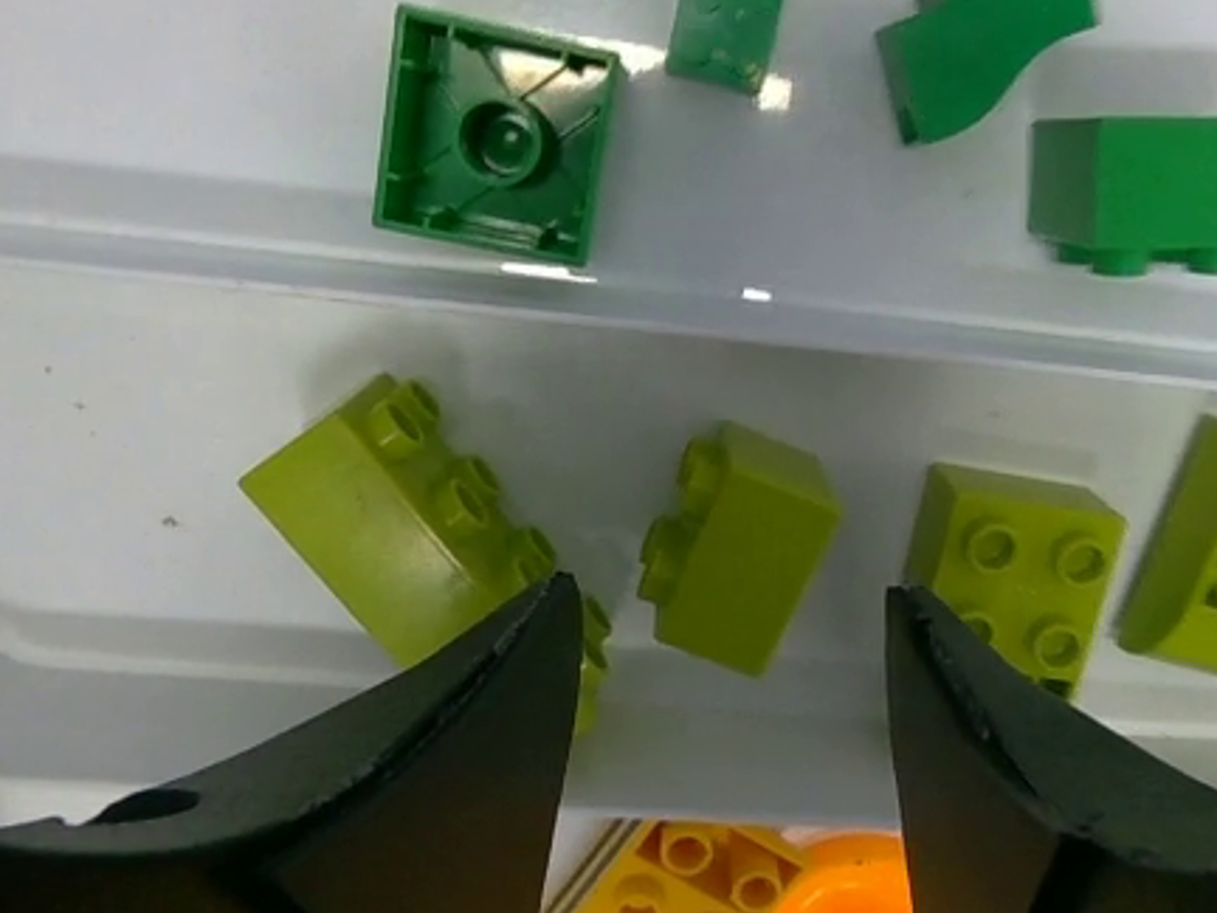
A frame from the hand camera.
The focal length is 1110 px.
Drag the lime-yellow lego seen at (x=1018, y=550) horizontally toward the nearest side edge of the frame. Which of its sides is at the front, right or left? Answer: Right.
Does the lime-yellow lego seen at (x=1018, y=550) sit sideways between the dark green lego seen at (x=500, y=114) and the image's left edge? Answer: No.
